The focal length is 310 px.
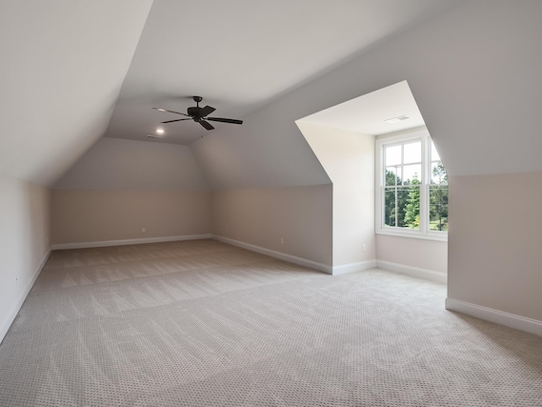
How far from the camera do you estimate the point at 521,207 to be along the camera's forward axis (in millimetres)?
2948

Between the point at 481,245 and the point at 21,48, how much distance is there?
407 cm

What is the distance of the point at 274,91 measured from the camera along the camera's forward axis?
4.19m

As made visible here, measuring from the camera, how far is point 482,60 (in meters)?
2.45

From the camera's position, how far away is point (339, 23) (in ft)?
8.40

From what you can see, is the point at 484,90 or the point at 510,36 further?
the point at 484,90

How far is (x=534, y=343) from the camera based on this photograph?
2678mm

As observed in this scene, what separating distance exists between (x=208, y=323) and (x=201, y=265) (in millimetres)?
2772

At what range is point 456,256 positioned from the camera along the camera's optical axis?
11.3 ft

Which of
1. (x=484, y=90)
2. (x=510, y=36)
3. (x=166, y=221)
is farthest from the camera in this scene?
(x=166, y=221)

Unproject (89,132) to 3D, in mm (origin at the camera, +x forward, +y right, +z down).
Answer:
(4932, -2821, -1110)

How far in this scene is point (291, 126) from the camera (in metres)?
4.84

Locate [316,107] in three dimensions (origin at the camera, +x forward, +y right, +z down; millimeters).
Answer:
(4151, 620, -1295)

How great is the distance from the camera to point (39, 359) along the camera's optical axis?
101 inches

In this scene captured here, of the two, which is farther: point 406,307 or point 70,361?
point 406,307

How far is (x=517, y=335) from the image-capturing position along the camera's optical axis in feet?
9.37

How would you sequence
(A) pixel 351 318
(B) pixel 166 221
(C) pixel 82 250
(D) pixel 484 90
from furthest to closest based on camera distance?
(B) pixel 166 221 → (C) pixel 82 250 → (A) pixel 351 318 → (D) pixel 484 90

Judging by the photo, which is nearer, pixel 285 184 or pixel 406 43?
pixel 406 43

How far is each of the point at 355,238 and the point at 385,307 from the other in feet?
6.26

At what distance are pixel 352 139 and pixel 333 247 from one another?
1.90 meters

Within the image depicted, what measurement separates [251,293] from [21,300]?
2769 mm

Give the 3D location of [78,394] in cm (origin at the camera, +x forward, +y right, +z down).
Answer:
(212, -128, 127)

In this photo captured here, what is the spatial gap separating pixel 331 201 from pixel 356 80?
7.36 ft
